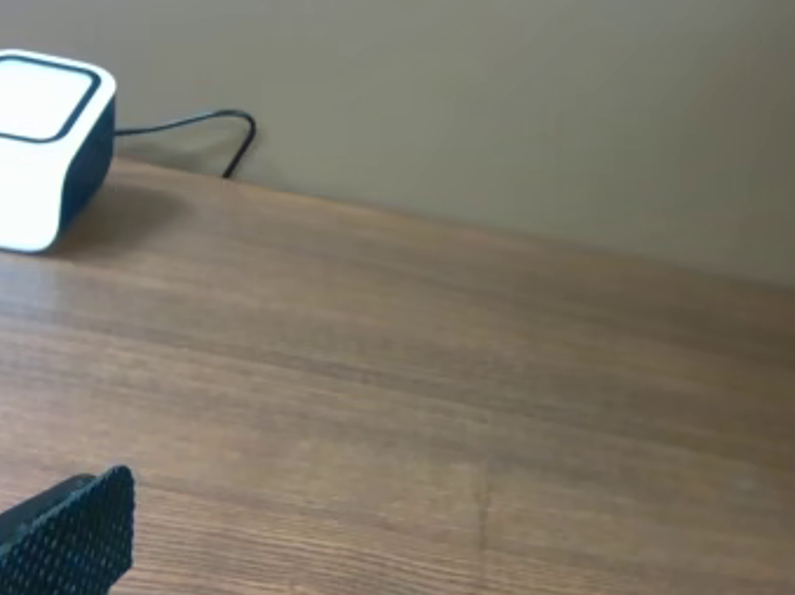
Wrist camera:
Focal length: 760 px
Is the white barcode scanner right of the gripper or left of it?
Left
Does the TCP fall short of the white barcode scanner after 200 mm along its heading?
Yes
